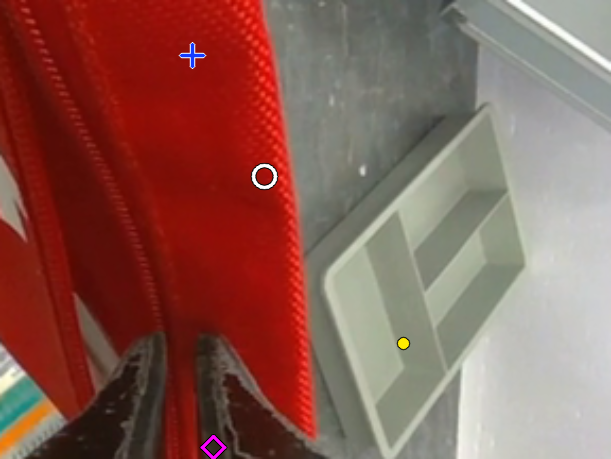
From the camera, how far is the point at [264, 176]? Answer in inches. 4.6 inches, roughly.
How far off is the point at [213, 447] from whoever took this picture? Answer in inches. 4.1 inches from the camera.
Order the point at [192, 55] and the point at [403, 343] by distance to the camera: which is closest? The point at [192, 55] is closer to the camera.
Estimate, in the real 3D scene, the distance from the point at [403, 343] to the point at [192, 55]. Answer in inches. It's about 20.9 inches.
